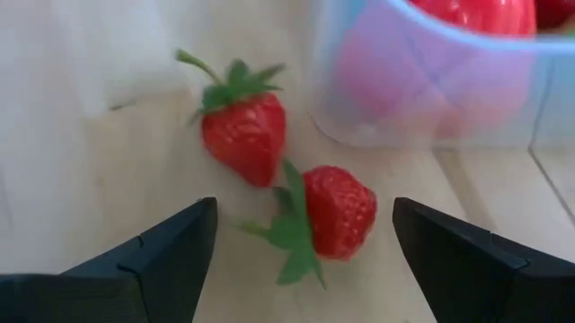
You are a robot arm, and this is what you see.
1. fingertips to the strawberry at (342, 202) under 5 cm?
yes
